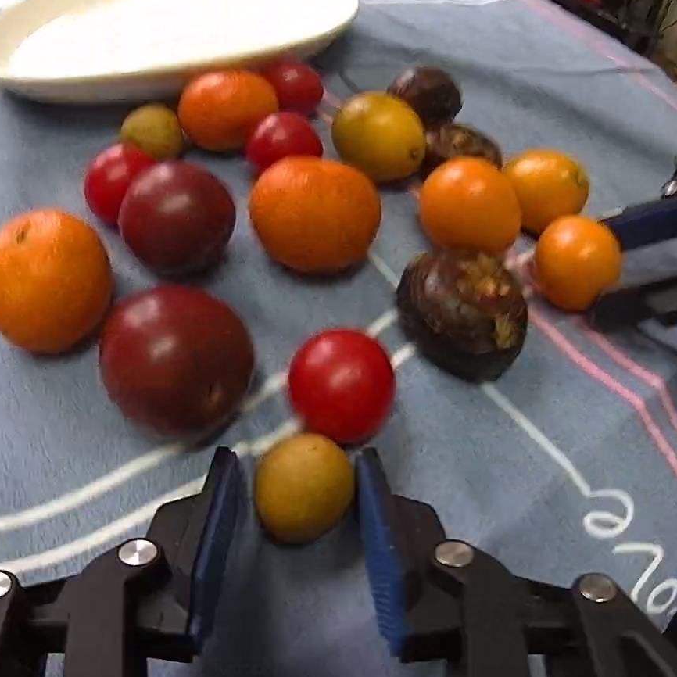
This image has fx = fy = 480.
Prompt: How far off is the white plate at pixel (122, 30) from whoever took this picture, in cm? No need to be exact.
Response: About 27 centimeters

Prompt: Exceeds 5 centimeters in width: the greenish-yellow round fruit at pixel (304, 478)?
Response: Nope

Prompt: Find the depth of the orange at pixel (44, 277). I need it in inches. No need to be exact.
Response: About 5 inches

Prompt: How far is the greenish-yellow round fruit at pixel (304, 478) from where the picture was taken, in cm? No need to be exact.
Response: About 11 centimeters

